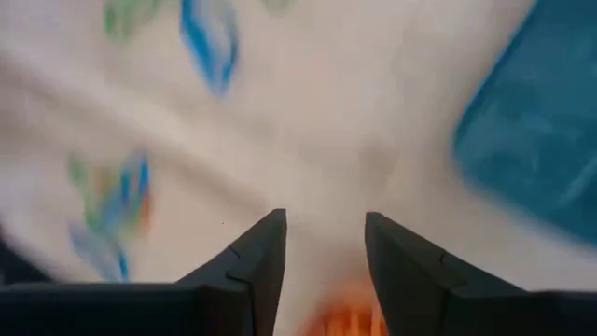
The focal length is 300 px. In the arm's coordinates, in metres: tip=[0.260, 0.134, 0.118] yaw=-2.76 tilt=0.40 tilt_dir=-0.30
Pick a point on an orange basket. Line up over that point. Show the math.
Orange basket: pixel (345, 315)
Where the gripper would land: (365, 177)
Offset right in the image ≈ -0.010 m
Offset up in the image ≈ -0.103 m
Image right, in the arm's axes = (cos(yaw), sin(yaw)) = (cos(-2.76), sin(-2.76)) = (-0.928, -0.372)
Image up, in the arm's axes = (-sin(yaw), cos(yaw)) = (0.372, -0.928)
Move = offset right × image right + offset up × image up = -0.010 × (-0.928, -0.372) + (-0.103) × (0.372, -0.928) = (-0.029, 0.099) m
Goal = tip + move = (0.260, 0.134) + (-0.029, 0.099) = (0.231, 0.233) m
Length of the move = √((-0.029)² + 0.099²) = 0.103 m
Already lined up (within 0.02 m)? 0.103 ≥ 0.02, so no
